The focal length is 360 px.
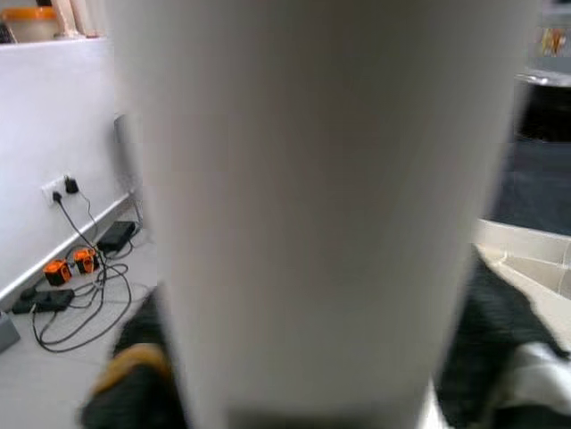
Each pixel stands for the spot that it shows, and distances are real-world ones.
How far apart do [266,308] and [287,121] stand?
2.7 centimetres

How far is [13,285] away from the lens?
1.21 m

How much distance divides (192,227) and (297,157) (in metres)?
0.02

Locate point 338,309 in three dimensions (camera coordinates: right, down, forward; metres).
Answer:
(0.007, 0.014, 0.052)

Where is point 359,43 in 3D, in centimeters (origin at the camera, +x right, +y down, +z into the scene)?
(0.8, -1.9, 4.0)

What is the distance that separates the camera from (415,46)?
4.2cm

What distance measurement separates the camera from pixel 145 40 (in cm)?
4.9

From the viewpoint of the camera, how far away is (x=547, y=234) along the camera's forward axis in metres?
0.36

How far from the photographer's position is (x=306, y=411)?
0.06 m

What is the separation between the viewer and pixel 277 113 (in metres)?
0.04

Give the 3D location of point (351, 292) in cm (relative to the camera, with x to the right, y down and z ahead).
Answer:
(0.9, 1.2, 5.1)

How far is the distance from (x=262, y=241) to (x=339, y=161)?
15 millimetres

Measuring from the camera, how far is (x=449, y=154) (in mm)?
47

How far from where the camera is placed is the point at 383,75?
0.04 metres

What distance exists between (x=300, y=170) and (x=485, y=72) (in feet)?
0.09

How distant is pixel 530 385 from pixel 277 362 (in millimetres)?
45

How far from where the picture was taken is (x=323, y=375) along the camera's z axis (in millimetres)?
56

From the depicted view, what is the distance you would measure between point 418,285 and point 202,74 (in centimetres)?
4.2
